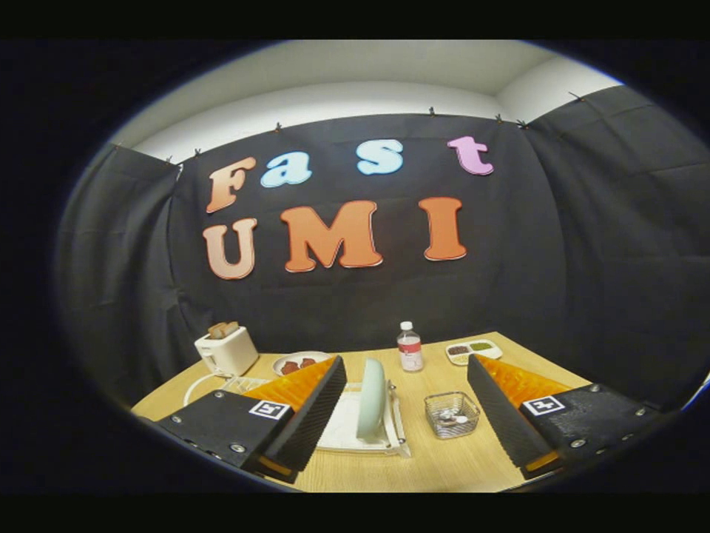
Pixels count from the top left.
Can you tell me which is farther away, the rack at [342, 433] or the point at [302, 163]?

point at [302, 163]

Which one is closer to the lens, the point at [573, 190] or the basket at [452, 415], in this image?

basket at [452, 415]

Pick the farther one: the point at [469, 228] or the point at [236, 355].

point at [469, 228]

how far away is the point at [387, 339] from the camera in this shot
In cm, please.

80.6

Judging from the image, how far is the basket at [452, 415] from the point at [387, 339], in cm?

48.7

